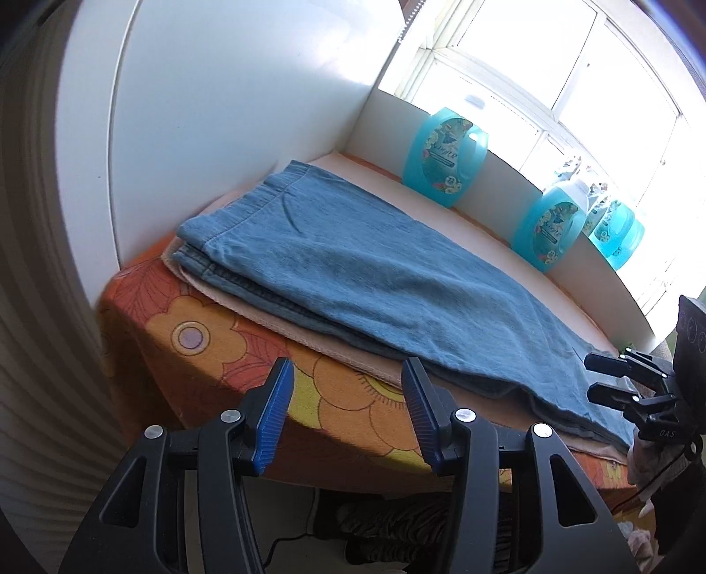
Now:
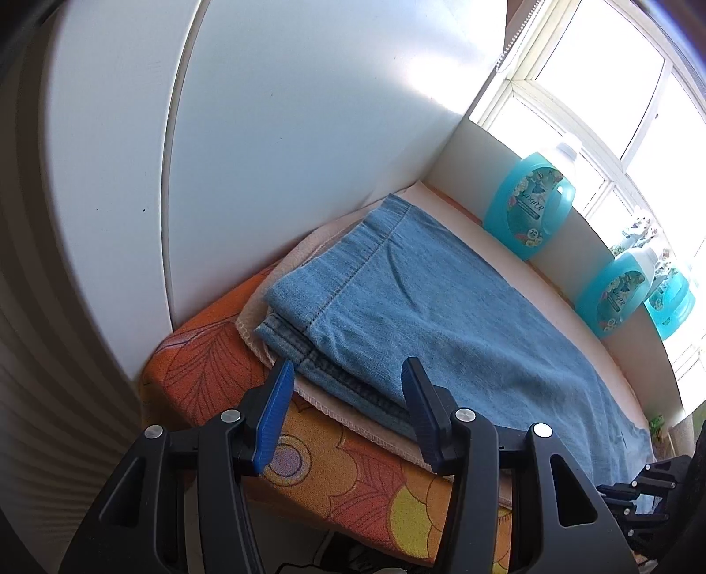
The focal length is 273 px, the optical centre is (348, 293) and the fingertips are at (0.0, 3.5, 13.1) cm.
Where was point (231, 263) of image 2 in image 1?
[159, 218]
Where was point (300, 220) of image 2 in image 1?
[210, 185]
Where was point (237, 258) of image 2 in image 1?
[162, 215]
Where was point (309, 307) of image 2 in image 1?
[205, 233]
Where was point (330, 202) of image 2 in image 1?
[237, 171]
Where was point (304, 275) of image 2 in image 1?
[206, 217]
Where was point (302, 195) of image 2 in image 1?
[205, 165]
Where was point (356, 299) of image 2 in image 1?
[248, 231]
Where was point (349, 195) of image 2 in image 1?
[255, 166]
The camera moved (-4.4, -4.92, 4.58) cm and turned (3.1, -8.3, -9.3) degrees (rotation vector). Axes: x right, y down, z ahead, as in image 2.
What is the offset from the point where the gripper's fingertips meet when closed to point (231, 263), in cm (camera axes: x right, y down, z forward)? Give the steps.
Match in image 1: (159, 218)
Lens distortion: too large to triangulate
Depth ≈ 13.7 cm
Right of the camera ≈ -6.3 cm
Down from the camera ≈ -1.6 cm
From the fingertips = (right, down, depth) - fingertips = (-6.3, -1.6, 13.7) - (0.0, 3.5, 13.1) = (-6.3, -5.1, 0.6) cm
Between the fingers? no
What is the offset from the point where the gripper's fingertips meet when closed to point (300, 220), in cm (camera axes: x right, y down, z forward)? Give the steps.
Match in image 1: (210, 185)
Lens distortion: too large to triangulate
Depth ≈ 18.5 cm
Right of the camera ≈ -3.4 cm
Down from the camera ≈ -5.1 cm
From the fingertips = (right, down, depth) - fingertips = (-3.4, -5.1, 18.5) - (0.0, 3.5, 13.1) = (-3.4, -8.6, 5.4) cm
Between the fingers? no
